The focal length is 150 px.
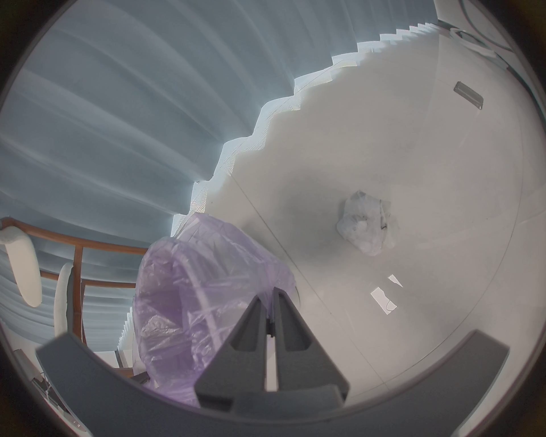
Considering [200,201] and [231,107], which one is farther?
[200,201]

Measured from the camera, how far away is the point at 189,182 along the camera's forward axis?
0.51 m

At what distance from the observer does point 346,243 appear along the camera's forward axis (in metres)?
0.26

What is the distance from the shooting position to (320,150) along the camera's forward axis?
13.54 inches

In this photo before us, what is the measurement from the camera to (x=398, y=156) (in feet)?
0.80

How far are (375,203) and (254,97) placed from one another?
0.52 metres

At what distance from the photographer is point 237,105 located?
0.37 meters

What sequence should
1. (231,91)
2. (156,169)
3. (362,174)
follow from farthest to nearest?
1. (156,169)
2. (231,91)
3. (362,174)

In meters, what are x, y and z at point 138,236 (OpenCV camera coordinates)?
(-0.518, 0.069, 0.444)

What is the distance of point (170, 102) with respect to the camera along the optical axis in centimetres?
29.5

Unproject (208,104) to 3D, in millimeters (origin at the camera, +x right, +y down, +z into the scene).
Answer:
(-179, -321, 331)

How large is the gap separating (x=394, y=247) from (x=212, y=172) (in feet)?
1.78

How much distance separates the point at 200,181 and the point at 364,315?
0.64 m

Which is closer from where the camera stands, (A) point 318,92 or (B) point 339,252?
(B) point 339,252

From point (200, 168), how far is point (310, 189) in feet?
1.17

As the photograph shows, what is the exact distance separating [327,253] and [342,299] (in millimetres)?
92

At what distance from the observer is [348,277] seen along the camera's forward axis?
0.24 m

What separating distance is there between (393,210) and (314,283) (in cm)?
21.0

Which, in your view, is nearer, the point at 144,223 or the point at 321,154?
the point at 321,154

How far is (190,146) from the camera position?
15.18 inches

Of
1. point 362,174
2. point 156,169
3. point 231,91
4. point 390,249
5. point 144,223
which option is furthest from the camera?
point 144,223

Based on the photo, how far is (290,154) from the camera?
1.268ft

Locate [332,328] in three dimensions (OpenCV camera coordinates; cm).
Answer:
(11.6, 20.9, 22.6)
